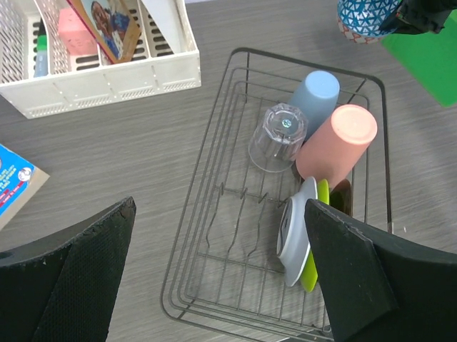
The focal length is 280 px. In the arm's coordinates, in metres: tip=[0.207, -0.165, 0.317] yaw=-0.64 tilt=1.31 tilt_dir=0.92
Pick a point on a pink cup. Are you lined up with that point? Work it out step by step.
Pink cup: at (327, 157)
Where the gripper would land if lowered straight down: (214, 267)
Gap right in the picture ≈ 0.152 m
Gap up in the picture ≈ 0.134 m
Picture right, in the arm's axes = (cos(yaw), sin(yaw)) = (cos(-0.64), sin(-0.64)) = (0.802, -0.597)
Picture up, in the arm's axes = (-sin(yaw), cos(yaw)) = (0.597, 0.802)
Move = gap right × picture right + gap up × picture up = 0.152 × (0.802, -0.597) + 0.134 × (0.597, 0.802) = (0.202, 0.017) m
Target = tip + move = (0.207, -0.165) + (0.202, 0.017) = (0.409, -0.148) m
Length of the move = √(0.202² + 0.017²) = 0.203 m
Lined up (within 0.02 m)? 0.203 ≥ 0.02, so no
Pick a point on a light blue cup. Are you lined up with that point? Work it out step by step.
Light blue cup: at (316, 94)
Where the gripper would land if lowered straight down: (214, 267)
Gap right in the picture ≈ 0.139 m
Gap up in the picture ≈ 0.221 m
Picture right, in the arm's axes = (cos(yaw), sin(yaw)) = (cos(-0.64), sin(-0.64)) = (0.802, -0.597)
Picture up, in the arm's axes = (-sin(yaw), cos(yaw)) = (0.597, 0.802)
Move = gap right × picture right + gap up × picture up = 0.139 × (0.802, -0.597) + 0.221 × (0.597, 0.802) = (0.243, 0.094) m
Target = tip + move = (0.207, -0.165) + (0.243, 0.094) = (0.450, -0.071) m
Length of the move = √(0.243² + 0.094²) = 0.261 m
Lined up (within 0.02 m)? 0.261 ≥ 0.02, so no
